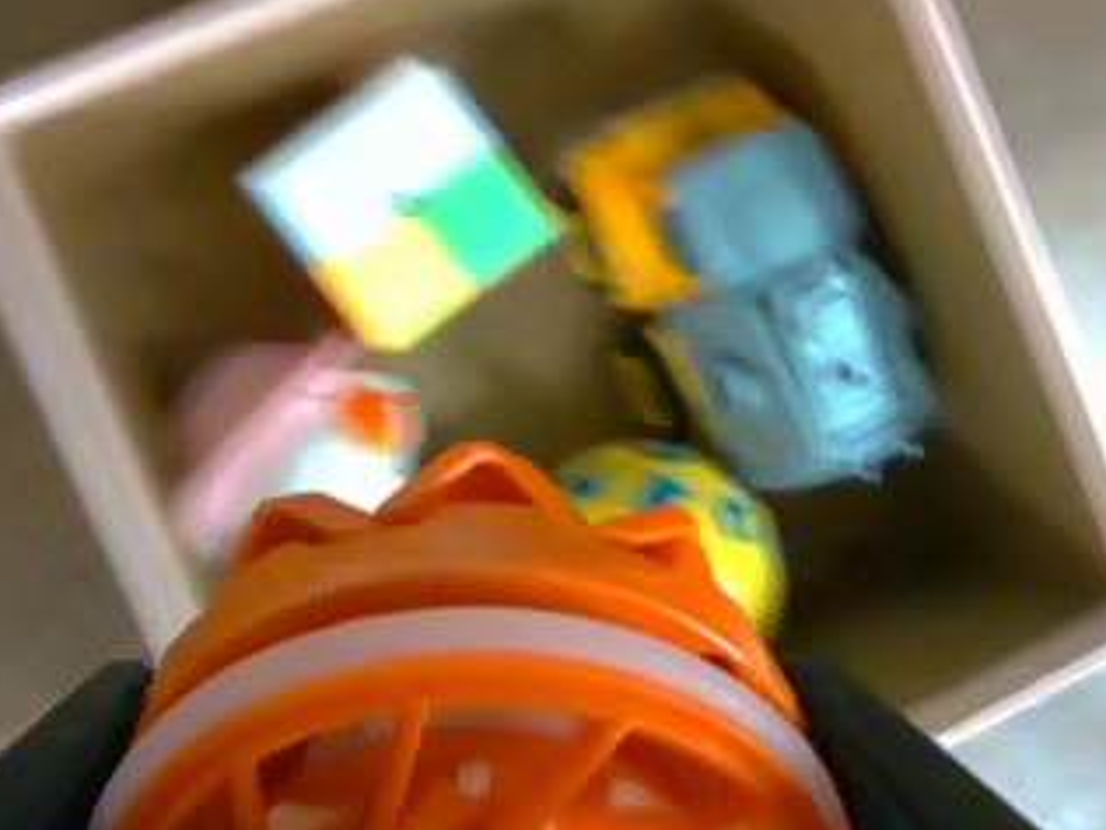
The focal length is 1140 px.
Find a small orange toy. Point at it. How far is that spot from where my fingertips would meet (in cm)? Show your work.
Where the fingertips would meet: pixel (469, 719), depth: about 9.5 cm
Small orange toy: pixel (470, 751), depth: about 7.5 cm
Forward = object depth - fingertip depth = 7.5 - 9.5 = -2.0 cm
Right of the fingertips: about 0.0 cm
Down from the fingertips: about -0.5 cm
Straight-line distance = sqrt(forward^2 + right^2 + down^2) = sqrt((-2.0)^2 + 0.0^2 + (-0.5)^2) = 2.1 cm
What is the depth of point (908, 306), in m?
0.27
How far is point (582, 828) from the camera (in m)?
0.08
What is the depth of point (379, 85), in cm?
26.4
